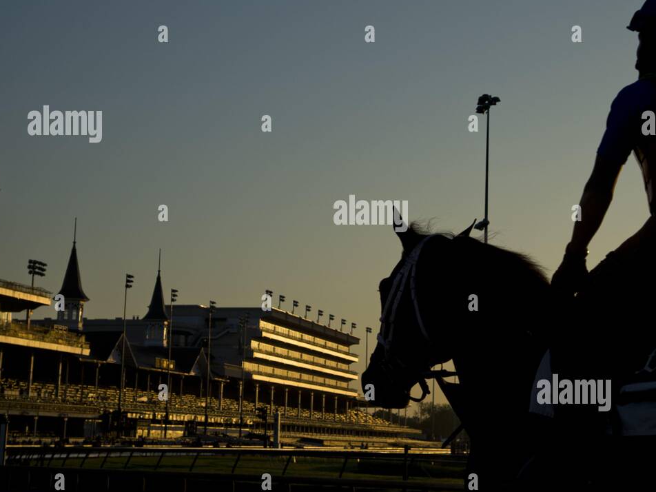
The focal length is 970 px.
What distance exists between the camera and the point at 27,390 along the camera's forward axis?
236 feet

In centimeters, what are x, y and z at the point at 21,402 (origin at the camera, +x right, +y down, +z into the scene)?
(-2046, 1047, 6541)

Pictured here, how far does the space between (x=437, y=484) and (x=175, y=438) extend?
52.7 m

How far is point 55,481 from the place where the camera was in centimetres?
2546

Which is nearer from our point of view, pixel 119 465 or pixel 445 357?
pixel 445 357

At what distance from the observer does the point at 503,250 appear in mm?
4716

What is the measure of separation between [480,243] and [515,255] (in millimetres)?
235

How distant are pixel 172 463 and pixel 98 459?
4.19 m

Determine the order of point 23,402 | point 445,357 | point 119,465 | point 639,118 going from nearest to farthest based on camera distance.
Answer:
point 639,118
point 445,357
point 119,465
point 23,402

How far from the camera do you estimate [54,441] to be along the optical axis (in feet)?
186

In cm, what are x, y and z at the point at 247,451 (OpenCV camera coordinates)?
(-271, 689, 3259)

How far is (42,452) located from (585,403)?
36.2 meters

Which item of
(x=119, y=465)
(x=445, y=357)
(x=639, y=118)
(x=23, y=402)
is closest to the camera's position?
(x=639, y=118)

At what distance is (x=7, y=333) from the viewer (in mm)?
72048

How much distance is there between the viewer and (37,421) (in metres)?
70.4

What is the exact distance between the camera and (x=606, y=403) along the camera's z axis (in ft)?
11.5

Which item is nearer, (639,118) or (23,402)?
(639,118)

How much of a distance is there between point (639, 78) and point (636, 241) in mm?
669

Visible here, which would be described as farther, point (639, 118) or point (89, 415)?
point (89, 415)

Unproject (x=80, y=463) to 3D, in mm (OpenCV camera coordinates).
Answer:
(-9479, 8355, 37548)

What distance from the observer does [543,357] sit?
12.9 ft

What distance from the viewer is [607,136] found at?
3872 mm

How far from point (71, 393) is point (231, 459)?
36836 millimetres
